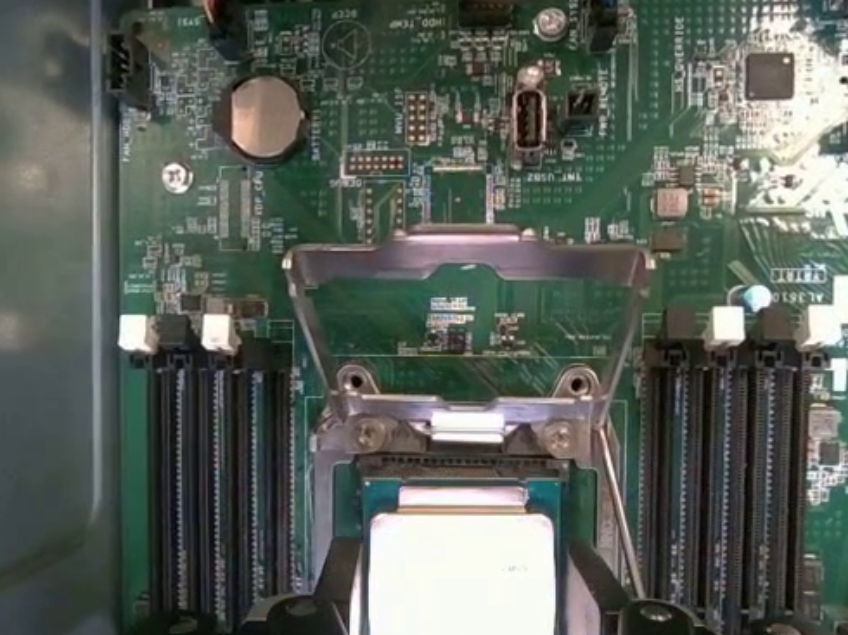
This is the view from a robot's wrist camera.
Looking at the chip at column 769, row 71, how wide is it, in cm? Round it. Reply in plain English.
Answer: The chip at column 769, row 71 is approximately 1 cm in width.
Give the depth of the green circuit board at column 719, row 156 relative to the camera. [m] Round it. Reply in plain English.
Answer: The green circuit board at column 719, row 156 has a depth from the camera of 0.16 m.
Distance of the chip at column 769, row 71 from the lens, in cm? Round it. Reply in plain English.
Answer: The chip at column 769, row 71 has a depth from the camera of 16 cm.
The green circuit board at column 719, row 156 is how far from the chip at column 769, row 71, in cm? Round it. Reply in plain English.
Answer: In the real scene, the chip at column 769, row 71 and the green circuit board at column 719, row 156 are separated by 2 cm, point to point.
